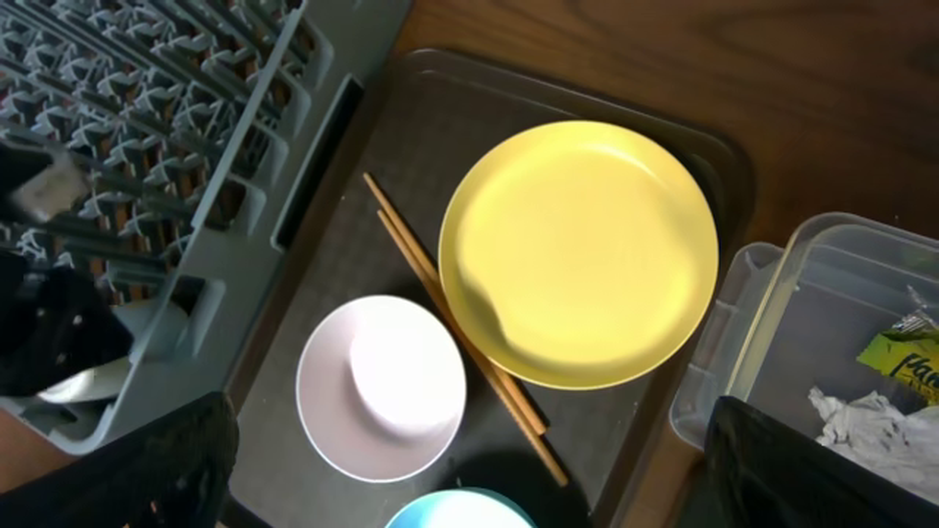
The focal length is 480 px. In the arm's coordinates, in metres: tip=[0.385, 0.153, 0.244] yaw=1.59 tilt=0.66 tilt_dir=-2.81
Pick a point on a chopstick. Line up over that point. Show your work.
Chopstick: at (408, 239)
Going straight down, the gripper lands at: (546, 380)
Gap right in the picture ≈ -0.105 m
Gap up in the picture ≈ 0.104 m
Picture right, in the arm's axes = (cos(yaw), sin(yaw)) = (cos(1.59), sin(1.59)) = (-0.019, 1.000)
Picture up, in the arm's axes = (-sin(yaw), cos(yaw)) = (-1.000, -0.019)
Move = gap right · picture right + gap up · picture up = -0.105 · (-0.019, 1.000) + 0.104 · (-1.000, -0.019) = (-0.102, -0.107) m
Goal = tip + move = (0.385, 0.153) + (-0.102, -0.107) = (0.283, 0.046) m
Length of the move = √((-0.102)² + (-0.107)²) = 0.148 m
Lined up to begin with (within 0.02 m)? 0.148 ≥ 0.02, so no
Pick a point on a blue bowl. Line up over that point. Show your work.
Blue bowl: at (471, 506)
Going straight down, the gripper lands at: (546, 380)
Gap right in the picture ≈ -0.051 m
Gap up in the picture ≈ -0.084 m
Picture right, in the arm's axes = (cos(yaw), sin(yaw)) = (cos(1.59), sin(1.59)) = (-0.019, 1.000)
Picture up, in the arm's axes = (-sin(yaw), cos(yaw)) = (-1.000, -0.019)
Move = gap right · picture right + gap up · picture up = -0.051 · (-0.019, 1.000) + (-0.084) · (-1.000, -0.019) = (0.085, -0.049) m
Goal = tip + move = (0.385, 0.153) + (0.085, -0.049) = (0.470, 0.104) m
Length of the move = √(0.085² + (-0.049)²) = 0.098 m
Lined up to begin with (within 0.02 m)? 0.098 ≥ 0.02, so no
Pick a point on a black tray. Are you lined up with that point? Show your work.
Black tray: at (448, 103)
Going straight down, the gripper lands at: (546, 380)
Gap right in the picture ≈ -0.075 m
Gap up in the picture ≈ 0.216 m
Picture right, in the arm's axes = (cos(yaw), sin(yaw)) = (cos(1.59), sin(1.59)) = (-0.019, 1.000)
Picture up, in the arm's axes = (-sin(yaw), cos(yaw)) = (-1.000, -0.019)
Move = gap right · picture right + gap up · picture up = -0.075 · (-0.019, 1.000) + 0.216 · (-1.000, -0.019) = (-0.215, -0.079) m
Goal = tip + move = (0.385, 0.153) + (-0.215, -0.079) = (0.170, 0.074) m
Length of the move = √((-0.215)² + (-0.079)²) = 0.229 m
Lined up (within 0.02 m)? 0.229 ≥ 0.02, so no
